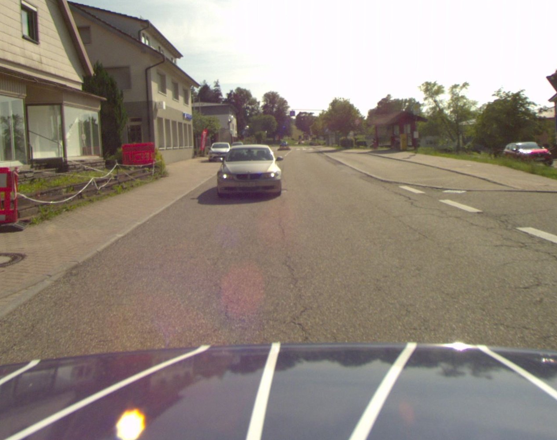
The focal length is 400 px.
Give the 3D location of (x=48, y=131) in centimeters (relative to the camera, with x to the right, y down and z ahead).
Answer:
(-825, -317, 1396)

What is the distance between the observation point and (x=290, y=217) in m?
9.21

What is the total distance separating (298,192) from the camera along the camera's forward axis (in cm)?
1327

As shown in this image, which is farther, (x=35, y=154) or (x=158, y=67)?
(x=158, y=67)

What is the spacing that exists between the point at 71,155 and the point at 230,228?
1097 centimetres

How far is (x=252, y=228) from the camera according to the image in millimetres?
7852

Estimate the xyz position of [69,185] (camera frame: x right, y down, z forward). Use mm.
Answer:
(-6227, -1053, 11866)

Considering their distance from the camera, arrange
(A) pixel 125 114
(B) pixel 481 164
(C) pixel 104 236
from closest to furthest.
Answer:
(C) pixel 104 236 < (B) pixel 481 164 < (A) pixel 125 114

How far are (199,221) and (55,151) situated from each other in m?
9.07

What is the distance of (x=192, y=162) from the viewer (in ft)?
95.5

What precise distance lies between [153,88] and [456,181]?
17386 millimetres

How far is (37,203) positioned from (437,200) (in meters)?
9.86

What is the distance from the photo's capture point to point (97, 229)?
8.15 metres

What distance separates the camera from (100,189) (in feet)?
40.2

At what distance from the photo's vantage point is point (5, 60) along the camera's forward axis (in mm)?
11385

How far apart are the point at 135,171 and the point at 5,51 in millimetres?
6473

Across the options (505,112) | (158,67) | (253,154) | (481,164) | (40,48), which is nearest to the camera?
(253,154)

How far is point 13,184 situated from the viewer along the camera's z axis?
23.1 ft

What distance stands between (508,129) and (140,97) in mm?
39859

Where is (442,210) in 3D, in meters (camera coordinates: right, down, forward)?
(3.74, -0.28, 9.36)

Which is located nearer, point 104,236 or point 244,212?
point 104,236

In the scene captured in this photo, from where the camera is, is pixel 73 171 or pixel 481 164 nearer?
pixel 73 171

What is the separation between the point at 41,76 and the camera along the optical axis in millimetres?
13321
